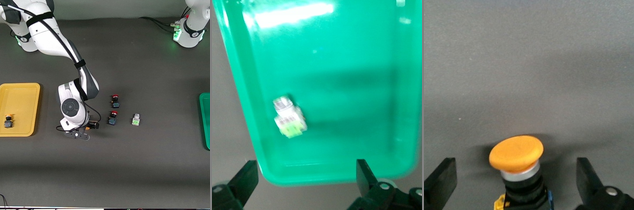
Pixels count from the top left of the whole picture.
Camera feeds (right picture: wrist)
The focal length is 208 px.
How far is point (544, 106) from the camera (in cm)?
16.0
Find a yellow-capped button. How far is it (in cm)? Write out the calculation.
Pixel: (516, 169)
Edge pixels: (489, 162), (543, 147)
Size in the image = √((543 − 489)² + (162 − 147)²) = 56 px
Actual size ≈ 4.0 cm
Depth = focal length × actual size ÷ size in the image = 208 × 4.0 ÷ 56 = 14.9 cm
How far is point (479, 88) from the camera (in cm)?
15.8
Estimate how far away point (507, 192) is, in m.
0.148
